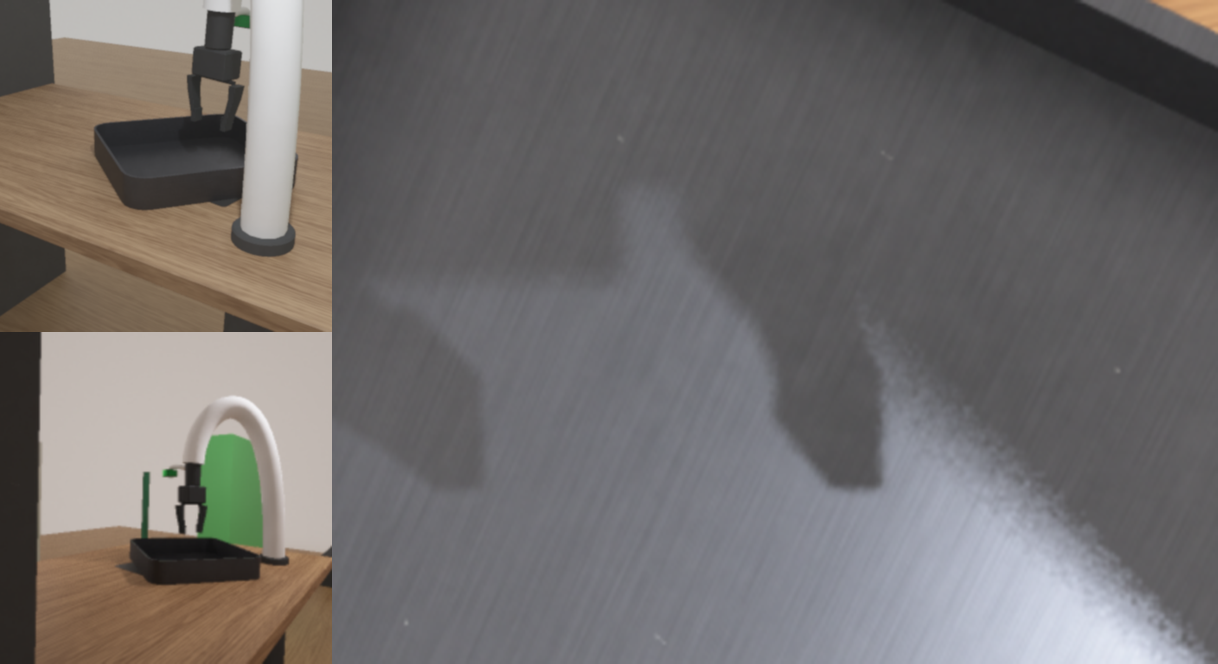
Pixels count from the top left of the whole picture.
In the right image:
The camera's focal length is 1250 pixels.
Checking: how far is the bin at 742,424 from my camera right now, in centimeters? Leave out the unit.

25.1

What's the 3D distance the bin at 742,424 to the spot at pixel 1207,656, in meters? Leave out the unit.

0.106

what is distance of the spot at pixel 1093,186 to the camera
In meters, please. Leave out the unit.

0.243

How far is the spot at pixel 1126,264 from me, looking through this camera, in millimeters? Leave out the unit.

245

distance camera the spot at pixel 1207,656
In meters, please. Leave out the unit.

0.254

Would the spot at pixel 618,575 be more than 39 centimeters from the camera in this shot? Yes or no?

No.

